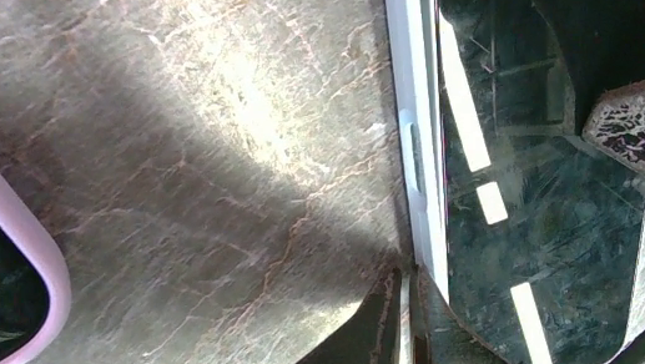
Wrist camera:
the spot at pixel (51, 121) depth from viewpoint - 102 mm
the spot at pixel (121, 301) camera distance - 118 mm
range to the spot at pixel (614, 34) - 135 mm
the spot at pixel (565, 14) z distance from camera - 129 mm
distance from camera to the spot at pixel (300, 29) - 116 mm
camera depth of the spot at pixel (391, 311) - 109 mm
